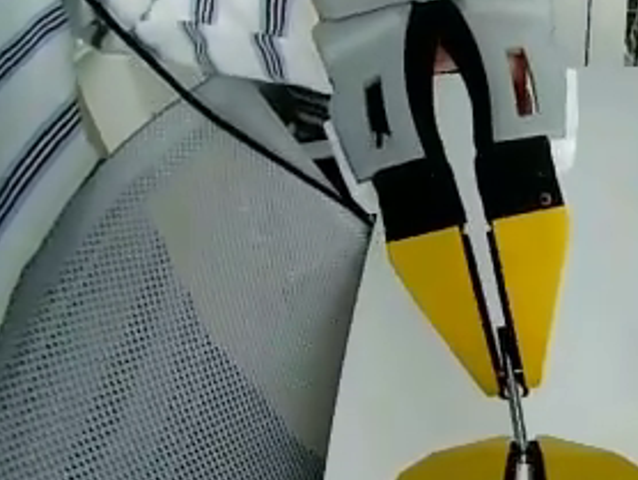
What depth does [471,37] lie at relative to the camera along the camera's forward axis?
5.52 inches

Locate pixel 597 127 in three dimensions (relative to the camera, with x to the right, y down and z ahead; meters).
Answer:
(0.257, -0.109, 0.395)

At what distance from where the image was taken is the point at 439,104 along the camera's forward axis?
50.2 cm

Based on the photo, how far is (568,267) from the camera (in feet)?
0.946

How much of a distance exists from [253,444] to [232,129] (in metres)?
0.193

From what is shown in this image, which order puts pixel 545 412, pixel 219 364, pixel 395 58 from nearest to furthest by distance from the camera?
pixel 395 58 → pixel 545 412 → pixel 219 364

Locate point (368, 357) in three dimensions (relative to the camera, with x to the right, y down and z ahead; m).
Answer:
(0.028, 0.070, 0.289)

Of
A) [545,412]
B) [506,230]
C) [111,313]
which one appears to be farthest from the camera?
[111,313]

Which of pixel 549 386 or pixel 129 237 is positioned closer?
pixel 549 386

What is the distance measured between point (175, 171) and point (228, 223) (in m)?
0.047

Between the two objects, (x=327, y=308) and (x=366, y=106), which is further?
(x=327, y=308)

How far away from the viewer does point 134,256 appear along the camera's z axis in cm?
26.4

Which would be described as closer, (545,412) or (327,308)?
(545,412)

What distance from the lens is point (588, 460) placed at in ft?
0.273

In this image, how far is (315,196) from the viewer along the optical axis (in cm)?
35.5

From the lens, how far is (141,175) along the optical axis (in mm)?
279

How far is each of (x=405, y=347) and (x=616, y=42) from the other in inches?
78.21

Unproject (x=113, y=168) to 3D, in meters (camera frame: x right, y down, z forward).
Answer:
(-0.126, -0.039, 0.271)

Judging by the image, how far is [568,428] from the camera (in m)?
0.212

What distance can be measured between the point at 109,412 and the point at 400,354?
0.173m

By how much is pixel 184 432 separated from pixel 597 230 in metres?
0.301

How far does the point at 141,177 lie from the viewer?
0.279 m
